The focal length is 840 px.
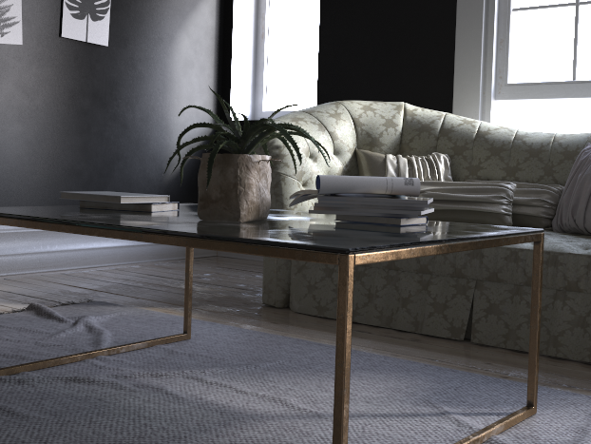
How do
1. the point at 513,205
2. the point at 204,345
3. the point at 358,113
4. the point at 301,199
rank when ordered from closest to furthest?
1. the point at 301,199
2. the point at 204,345
3. the point at 513,205
4. the point at 358,113

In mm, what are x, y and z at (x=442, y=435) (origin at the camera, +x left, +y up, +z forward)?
(-398, -583, 2364)

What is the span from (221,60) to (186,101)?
53cm

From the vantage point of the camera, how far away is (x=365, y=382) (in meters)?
2.90

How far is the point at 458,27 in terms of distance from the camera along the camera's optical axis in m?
5.35

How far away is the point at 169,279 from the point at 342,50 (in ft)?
6.81

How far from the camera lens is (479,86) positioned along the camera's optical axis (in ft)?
17.3

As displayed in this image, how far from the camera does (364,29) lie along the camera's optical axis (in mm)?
5904

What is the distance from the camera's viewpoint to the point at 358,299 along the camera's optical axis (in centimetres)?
402

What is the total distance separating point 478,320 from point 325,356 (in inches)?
30.6

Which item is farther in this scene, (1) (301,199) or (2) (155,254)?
(2) (155,254)

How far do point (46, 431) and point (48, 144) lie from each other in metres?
3.43

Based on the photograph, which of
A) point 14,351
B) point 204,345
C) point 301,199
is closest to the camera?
point 301,199

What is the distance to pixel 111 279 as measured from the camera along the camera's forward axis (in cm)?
516

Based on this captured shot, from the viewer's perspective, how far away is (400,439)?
7.58 ft

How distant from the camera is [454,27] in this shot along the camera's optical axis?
18.1ft

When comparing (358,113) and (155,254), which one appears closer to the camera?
(358,113)

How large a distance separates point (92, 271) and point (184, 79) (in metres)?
1.72

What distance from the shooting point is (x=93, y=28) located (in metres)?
5.55

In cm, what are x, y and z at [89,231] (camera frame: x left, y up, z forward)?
(54, -3, 217)

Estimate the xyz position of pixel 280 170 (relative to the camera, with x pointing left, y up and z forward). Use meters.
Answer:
(0.08, 0.26, 4.32)

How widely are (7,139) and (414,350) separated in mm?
2954

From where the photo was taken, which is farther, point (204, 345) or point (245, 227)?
point (204, 345)
